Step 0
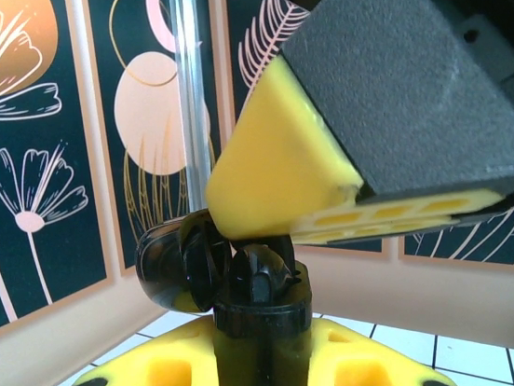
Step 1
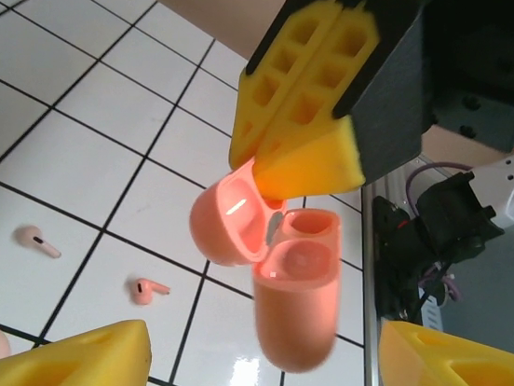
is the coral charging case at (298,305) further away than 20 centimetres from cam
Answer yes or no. No
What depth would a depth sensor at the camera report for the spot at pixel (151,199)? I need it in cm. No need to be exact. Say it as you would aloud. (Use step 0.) Seventy-six centimetres
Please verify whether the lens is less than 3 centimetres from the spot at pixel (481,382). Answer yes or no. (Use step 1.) No
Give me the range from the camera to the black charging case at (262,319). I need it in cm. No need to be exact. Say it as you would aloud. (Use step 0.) Seven centimetres
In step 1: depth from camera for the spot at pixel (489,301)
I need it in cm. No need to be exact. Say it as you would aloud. Fifty-eight centimetres
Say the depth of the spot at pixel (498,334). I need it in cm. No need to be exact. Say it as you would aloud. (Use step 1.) Fifty-five centimetres
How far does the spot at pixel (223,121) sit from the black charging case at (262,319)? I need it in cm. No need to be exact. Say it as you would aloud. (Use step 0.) Seventy-eight centimetres
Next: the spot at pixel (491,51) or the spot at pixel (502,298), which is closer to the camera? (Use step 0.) The spot at pixel (491,51)
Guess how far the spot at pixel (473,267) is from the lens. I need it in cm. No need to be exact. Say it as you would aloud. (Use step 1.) Sixty-two centimetres
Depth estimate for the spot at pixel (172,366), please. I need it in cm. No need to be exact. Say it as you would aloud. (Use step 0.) Seven centimetres
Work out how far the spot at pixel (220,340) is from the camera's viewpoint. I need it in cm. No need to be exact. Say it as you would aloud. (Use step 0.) Seven centimetres
